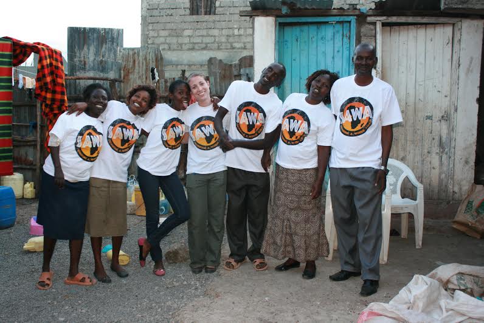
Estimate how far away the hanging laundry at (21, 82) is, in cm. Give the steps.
Edges: (21, 74), (20, 88)
Physical size ≈ 25.3 cm
Apparent size = √((21 - 20)² + (88 - 74)²) = 14 px
Focal length ≈ 460 px
Distance from the camera = focal length × physical size / apparent size = 460 × 25.3 / 14 = 831.3 cm
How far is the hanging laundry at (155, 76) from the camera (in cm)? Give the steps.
Edges: (153, 66), (156, 83)
Physical size ≈ 28.1 cm
Apparent size = √((156 - 153)² + (83 - 66)²) = 17 px
Distance from the camera = focal length × physical size / apparent size = 460 × 28.1 / 17 = 760.4 cm
